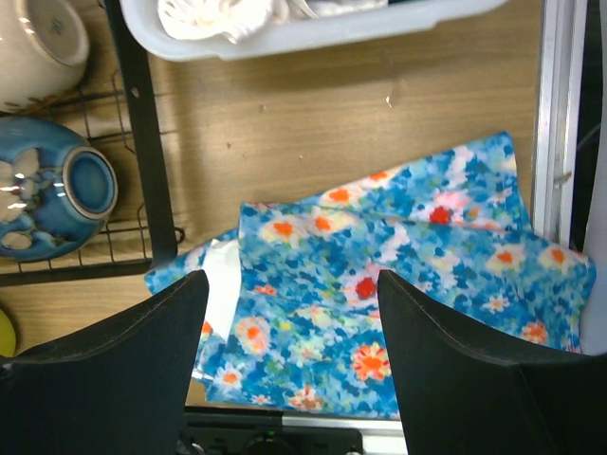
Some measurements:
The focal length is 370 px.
Is the flowery blue cloth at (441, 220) found on the right side of the jaws from the camera's view? Answer yes or no. Yes.
Side offset from my fingertips to the blue bowl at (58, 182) (cm)? Left: 17.9 centimetres.
How far are you from the dish rack at (139, 237)? Measure from the fingertips. Answer in cm. Approx. 29.0 centimetres.
how far till the fingertips are even with the blue bowl
Answer in cm. Approx. 12.5 centimetres.
how far do I still have to push forward to be even with the flowery blue cloth
Answer in cm. Approx. 14.7 centimetres.
